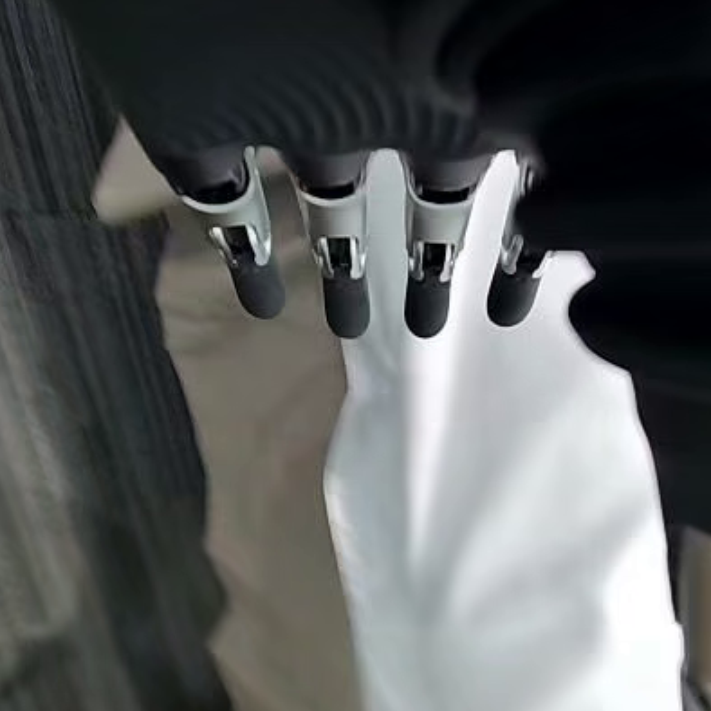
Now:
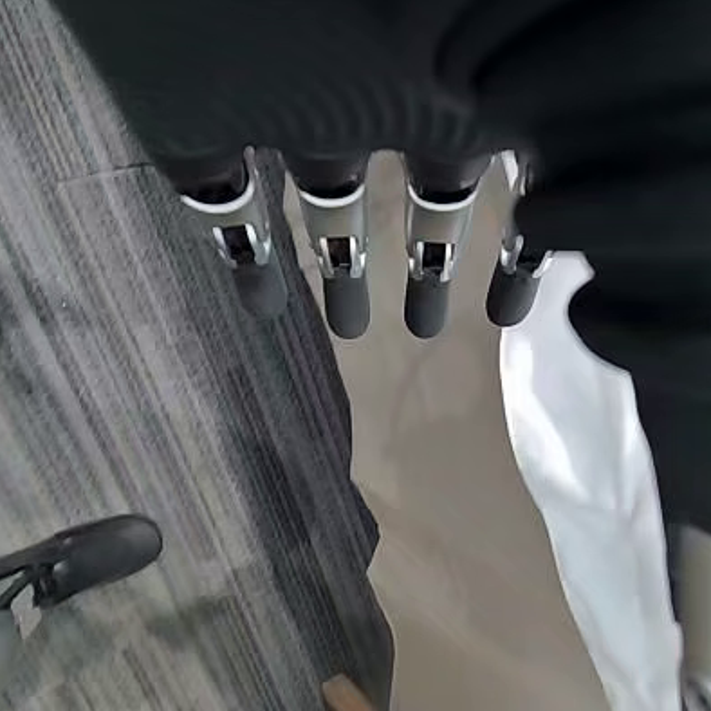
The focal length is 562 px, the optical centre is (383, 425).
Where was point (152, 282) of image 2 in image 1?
[7, 330]
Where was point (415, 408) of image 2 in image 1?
[266, 493]
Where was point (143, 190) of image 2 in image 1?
[9, 240]
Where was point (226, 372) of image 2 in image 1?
[80, 429]
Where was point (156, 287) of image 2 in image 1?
[10, 336]
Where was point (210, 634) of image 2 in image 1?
[31, 702]
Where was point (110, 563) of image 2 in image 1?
out of view
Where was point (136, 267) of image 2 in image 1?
out of view
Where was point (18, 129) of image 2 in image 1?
out of view
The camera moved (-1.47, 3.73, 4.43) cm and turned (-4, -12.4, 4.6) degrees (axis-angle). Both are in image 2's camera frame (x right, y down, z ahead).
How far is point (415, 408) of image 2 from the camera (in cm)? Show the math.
In image 1: (266, 493)
Lens distortion: small
With the camera's turn undone = (266, 493) rotated by (4, 12.4, -4.6) degrees = (394, 456)
Shift in y = 456 - 408 = 48 px
Pixels from centre = 456 - 425 = 31 px
Depth = (focal length * move down - pixels from centre * move ahead) / shift = (562 * 3.73 - 31 * 4.43) / 48 = (2096.26 - 137.33) / 48 = 1958.93 / 48 = 40.8 cm
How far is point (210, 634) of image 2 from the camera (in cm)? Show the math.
In image 1: (31, 702)
Lens distortion: small
With the camera's turn undone = (31, 702) rotated by (4, 12.4, -4.6) degrees = (208, 650)
Shift in y = 650 - 634 = 16 px
Pixels from centre = 650 - 425 = 225 px
Depth = (focal length * move down - pixels from centre * move ahead) / shift = (562 * 3.73 - 225 * 4.43) / 16 = (2096.26 - 996.75) / 16 = 1099.51 / 16 = 68.7 cm
